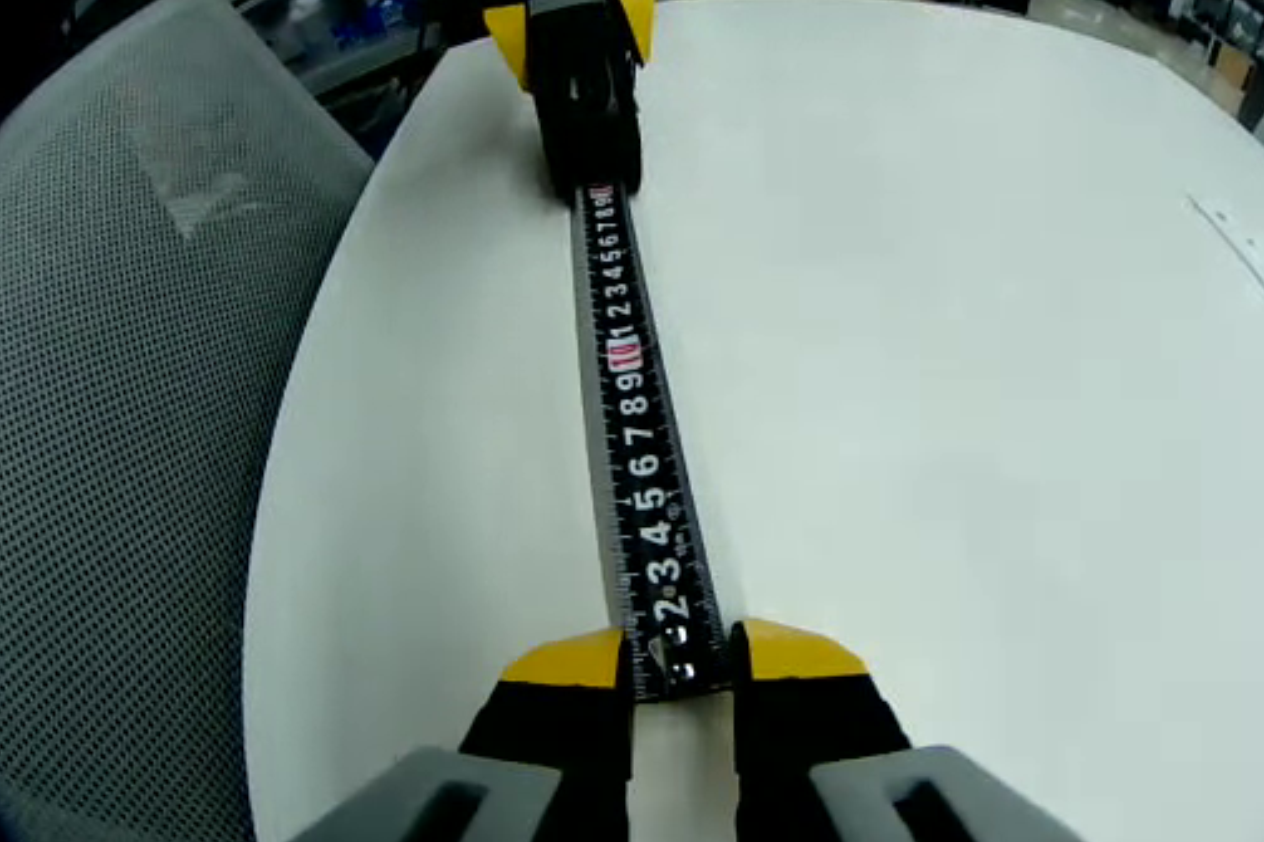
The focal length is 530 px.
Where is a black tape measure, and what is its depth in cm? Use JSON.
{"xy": [674, 629], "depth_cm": 11.1}
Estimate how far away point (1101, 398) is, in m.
0.158
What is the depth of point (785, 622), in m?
0.126
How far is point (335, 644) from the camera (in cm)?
12.2
